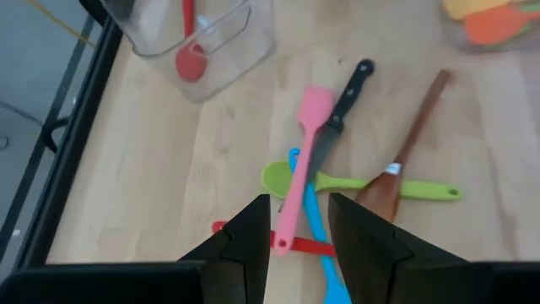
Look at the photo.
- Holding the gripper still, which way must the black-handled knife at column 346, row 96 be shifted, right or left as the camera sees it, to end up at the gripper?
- Left
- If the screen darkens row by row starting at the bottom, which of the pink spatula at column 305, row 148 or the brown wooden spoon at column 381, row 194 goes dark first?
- The brown wooden spoon
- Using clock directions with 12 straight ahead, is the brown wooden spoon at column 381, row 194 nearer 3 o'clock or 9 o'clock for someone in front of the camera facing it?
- 9 o'clock
